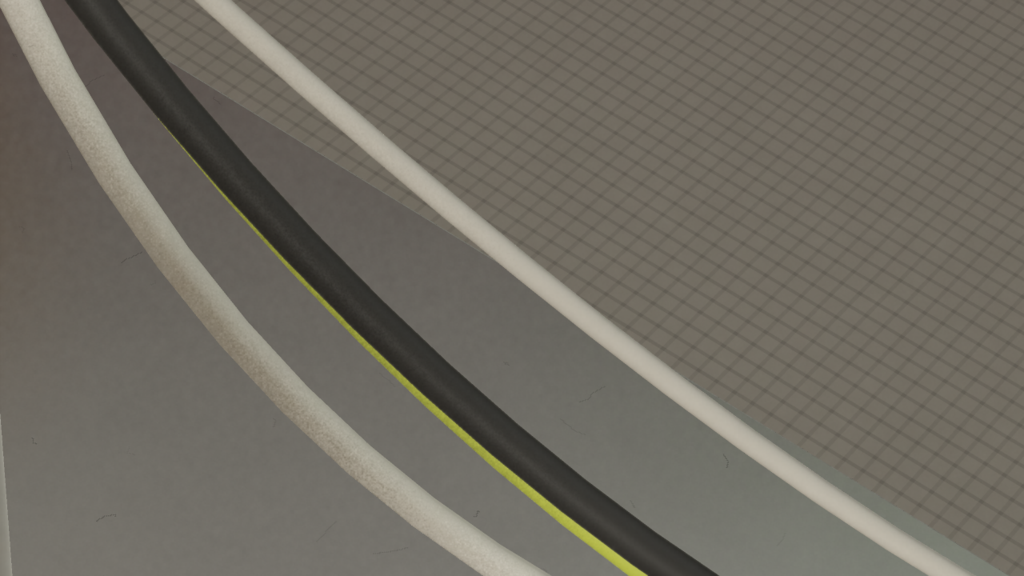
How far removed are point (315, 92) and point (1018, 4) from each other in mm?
1802

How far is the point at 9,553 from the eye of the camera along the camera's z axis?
73.1 cm

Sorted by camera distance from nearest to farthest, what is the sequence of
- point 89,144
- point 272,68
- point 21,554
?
point 272,68
point 89,144
point 21,554

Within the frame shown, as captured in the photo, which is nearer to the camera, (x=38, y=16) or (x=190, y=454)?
(x=38, y=16)

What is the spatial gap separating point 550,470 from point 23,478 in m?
0.350

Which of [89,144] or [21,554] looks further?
[21,554]

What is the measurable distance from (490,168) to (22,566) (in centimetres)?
126.4

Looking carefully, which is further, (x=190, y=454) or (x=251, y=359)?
(x=190, y=454)

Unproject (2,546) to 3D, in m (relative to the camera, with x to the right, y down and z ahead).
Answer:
(-0.122, 0.062, 0.724)

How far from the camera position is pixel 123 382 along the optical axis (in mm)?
944

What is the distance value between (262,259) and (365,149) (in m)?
0.424

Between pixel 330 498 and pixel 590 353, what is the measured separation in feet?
0.340

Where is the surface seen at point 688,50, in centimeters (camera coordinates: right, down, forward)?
(13.1, -17.6, 223.9)

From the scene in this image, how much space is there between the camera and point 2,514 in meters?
0.717

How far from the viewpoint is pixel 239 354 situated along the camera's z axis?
0.623 meters

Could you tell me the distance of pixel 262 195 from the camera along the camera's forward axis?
0.589m

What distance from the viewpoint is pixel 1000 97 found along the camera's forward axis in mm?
2230

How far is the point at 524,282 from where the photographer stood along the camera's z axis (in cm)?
56.8

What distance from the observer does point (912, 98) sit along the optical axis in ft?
7.290

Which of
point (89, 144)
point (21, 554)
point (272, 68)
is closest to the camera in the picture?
point (272, 68)

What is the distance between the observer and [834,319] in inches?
81.31

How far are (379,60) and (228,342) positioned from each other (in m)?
1.595

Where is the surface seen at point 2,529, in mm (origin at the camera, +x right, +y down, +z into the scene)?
(-122, 58, 719)
